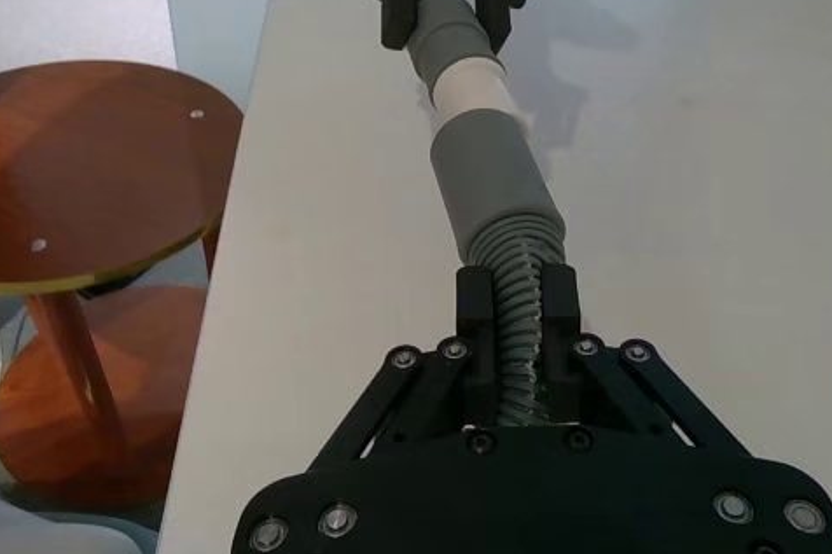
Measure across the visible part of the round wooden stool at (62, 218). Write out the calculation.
Physical size: about 66.4 cm
Opposite edges: (12, 472), (93, 62)
Apparent size = sqrt((93 - 12)^2 + (472 - 62)^2) = 418 px
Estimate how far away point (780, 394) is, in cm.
28.2
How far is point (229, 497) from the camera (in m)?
0.214
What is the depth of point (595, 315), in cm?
30.8
